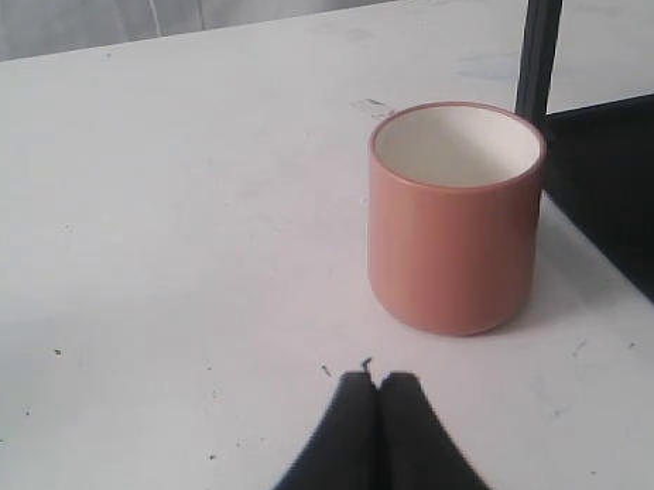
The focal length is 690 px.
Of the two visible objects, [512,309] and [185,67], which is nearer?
[512,309]

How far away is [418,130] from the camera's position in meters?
0.354

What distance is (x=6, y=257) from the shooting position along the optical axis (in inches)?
16.51

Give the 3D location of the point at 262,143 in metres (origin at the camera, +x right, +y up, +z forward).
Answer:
(-0.048, 0.075, 0.515)

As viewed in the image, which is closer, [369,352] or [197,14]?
[369,352]

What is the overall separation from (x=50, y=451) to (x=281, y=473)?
10.0 cm

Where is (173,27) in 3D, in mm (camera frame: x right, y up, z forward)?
(-169, 240, 779)

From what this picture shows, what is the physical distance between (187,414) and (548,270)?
206 mm

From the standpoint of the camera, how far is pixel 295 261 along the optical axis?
39.9 cm

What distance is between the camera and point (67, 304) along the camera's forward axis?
0.382 metres

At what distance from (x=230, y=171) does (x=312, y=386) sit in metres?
0.207

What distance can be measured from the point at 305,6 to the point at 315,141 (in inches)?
14.32

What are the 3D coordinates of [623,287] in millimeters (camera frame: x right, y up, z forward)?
(159, -23, 366)

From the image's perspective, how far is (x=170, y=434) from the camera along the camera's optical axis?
309 millimetres

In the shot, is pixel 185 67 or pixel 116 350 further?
pixel 185 67

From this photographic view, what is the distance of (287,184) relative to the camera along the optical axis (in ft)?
1.531

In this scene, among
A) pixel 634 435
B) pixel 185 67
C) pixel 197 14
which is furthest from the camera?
pixel 197 14

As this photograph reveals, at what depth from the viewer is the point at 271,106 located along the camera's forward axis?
565 mm

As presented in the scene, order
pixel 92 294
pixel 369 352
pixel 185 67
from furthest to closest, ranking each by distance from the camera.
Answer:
1. pixel 185 67
2. pixel 92 294
3. pixel 369 352

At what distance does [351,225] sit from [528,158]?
131mm

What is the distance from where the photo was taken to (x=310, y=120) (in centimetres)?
54.1

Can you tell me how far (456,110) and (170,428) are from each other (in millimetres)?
204

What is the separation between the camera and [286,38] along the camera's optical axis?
2.238 feet
